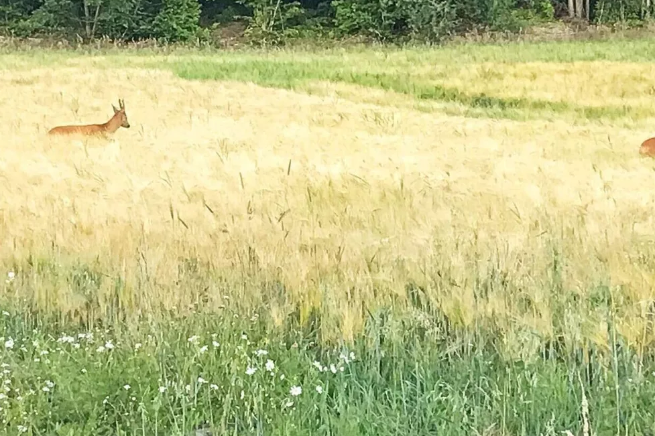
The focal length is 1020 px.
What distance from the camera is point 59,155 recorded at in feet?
43.3

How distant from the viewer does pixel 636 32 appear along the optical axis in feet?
147

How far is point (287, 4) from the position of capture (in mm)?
51665

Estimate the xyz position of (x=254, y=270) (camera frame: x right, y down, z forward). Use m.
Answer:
(-0.49, 0.35, 6.74)

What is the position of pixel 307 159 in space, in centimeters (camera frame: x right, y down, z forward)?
(-25, -74, 1267)

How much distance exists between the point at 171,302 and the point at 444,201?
347 cm

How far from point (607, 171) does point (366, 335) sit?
21.4ft

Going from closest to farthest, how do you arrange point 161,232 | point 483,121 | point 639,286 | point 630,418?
1. point 630,418
2. point 639,286
3. point 161,232
4. point 483,121

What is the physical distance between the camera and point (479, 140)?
14969 mm

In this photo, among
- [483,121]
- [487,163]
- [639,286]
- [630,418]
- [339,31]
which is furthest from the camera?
[339,31]

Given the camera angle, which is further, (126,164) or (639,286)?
(126,164)

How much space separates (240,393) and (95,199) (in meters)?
5.02

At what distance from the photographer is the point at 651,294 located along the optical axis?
5.81 m

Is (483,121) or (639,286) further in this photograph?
(483,121)

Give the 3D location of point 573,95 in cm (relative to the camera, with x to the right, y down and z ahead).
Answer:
(532, -267, 2237)

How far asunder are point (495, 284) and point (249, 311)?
1.45 m

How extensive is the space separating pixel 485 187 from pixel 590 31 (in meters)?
39.2

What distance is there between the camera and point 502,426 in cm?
435

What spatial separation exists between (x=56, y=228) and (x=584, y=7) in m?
46.7

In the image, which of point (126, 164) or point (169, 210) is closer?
point (169, 210)

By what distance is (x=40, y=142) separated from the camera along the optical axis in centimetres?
1464

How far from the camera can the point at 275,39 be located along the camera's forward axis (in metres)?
48.0

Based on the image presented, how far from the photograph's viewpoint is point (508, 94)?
2316 cm
